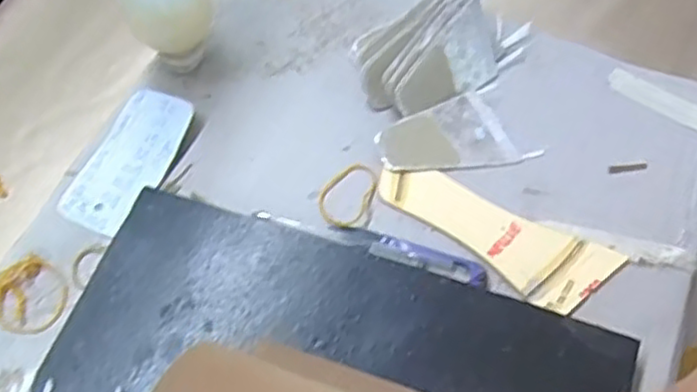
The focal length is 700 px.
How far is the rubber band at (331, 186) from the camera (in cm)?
45.3
